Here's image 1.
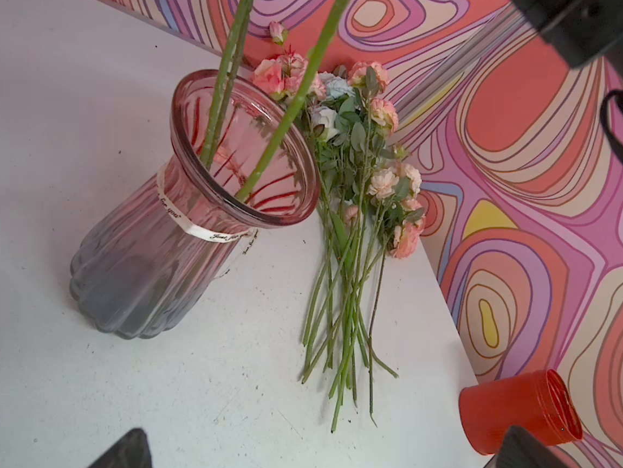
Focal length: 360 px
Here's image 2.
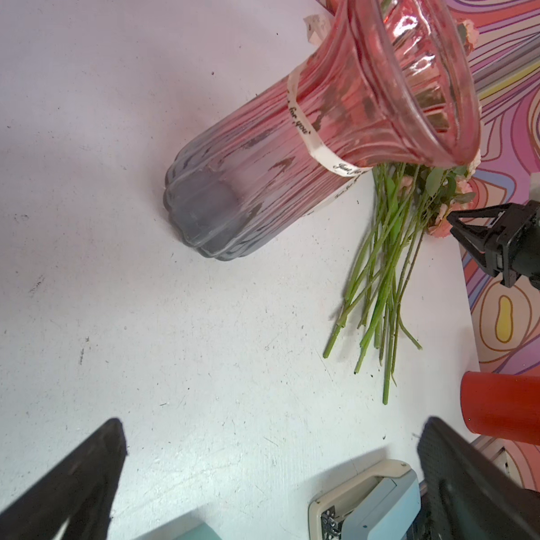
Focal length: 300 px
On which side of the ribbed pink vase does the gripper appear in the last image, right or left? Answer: Left.
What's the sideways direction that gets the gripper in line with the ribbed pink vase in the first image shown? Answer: Left.
